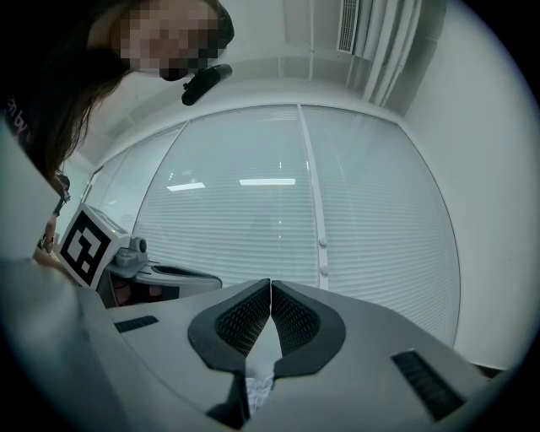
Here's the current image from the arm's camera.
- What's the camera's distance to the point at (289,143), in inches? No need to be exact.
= 28
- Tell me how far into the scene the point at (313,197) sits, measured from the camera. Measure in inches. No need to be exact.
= 22
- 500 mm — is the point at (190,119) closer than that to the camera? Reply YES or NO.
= NO
